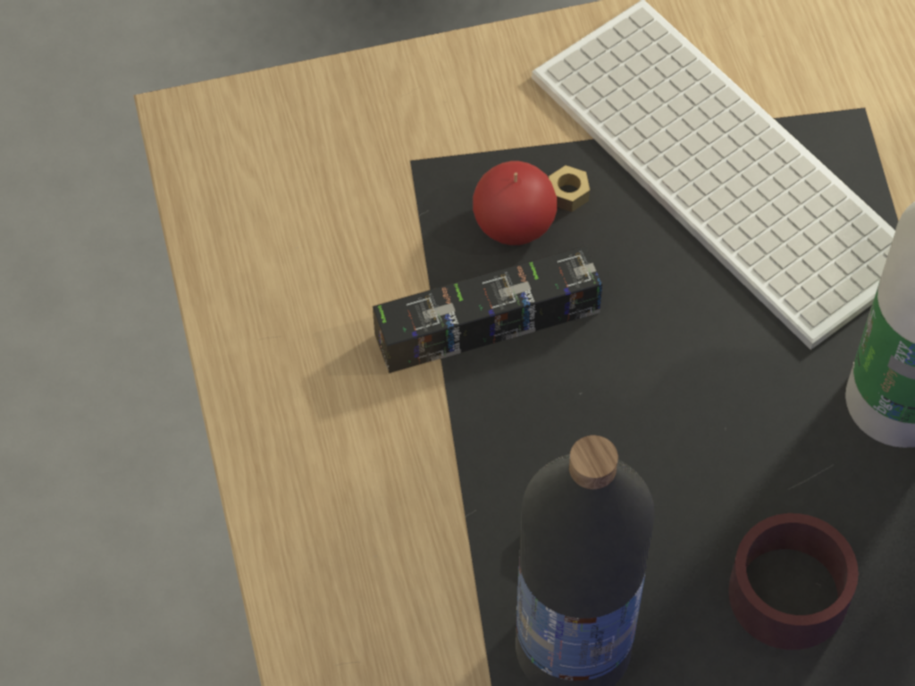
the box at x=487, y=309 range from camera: 1.69 m
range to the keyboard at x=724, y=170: 1.79 m
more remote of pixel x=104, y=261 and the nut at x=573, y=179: pixel x=104, y=261
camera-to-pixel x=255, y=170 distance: 1.81 m
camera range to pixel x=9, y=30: 2.74 m
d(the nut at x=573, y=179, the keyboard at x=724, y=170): 0.13 m
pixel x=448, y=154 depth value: 1.82 m
